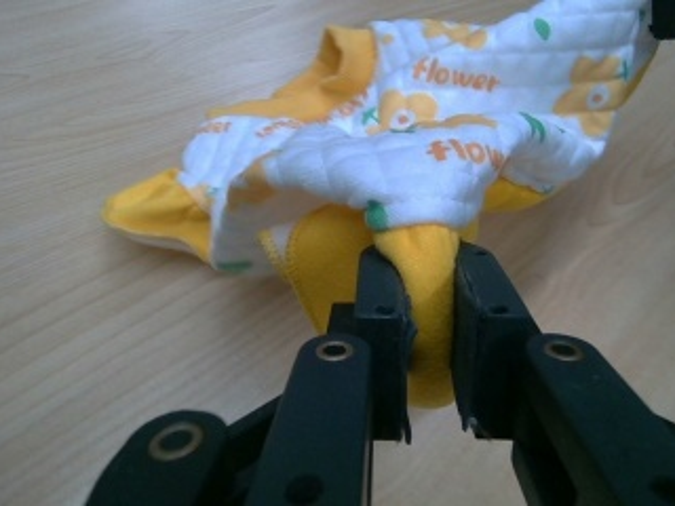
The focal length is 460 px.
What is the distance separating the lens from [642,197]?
0.852 ft

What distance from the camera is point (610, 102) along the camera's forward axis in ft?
0.56

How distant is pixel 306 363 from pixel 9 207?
0.22 meters

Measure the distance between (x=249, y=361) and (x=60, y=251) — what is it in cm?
10.1

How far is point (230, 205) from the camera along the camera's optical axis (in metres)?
0.14

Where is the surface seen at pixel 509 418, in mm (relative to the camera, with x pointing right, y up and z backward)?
(30, -29, -78)

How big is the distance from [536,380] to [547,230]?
0.646ft

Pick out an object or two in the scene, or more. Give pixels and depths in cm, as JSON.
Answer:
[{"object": "garment", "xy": [425, 285], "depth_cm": 9.2}]

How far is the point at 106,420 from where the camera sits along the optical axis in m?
0.17

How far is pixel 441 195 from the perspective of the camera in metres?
0.10

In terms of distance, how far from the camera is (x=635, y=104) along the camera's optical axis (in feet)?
1.03

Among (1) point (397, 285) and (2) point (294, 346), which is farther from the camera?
(2) point (294, 346)

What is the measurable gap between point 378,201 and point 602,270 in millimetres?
181

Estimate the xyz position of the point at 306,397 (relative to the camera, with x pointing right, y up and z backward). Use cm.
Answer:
(-0.4, -2.0, -6.3)

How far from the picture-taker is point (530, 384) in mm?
67

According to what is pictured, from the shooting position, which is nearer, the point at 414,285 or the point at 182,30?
the point at 414,285

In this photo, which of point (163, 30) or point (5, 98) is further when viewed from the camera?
point (163, 30)

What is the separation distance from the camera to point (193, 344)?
19.2cm
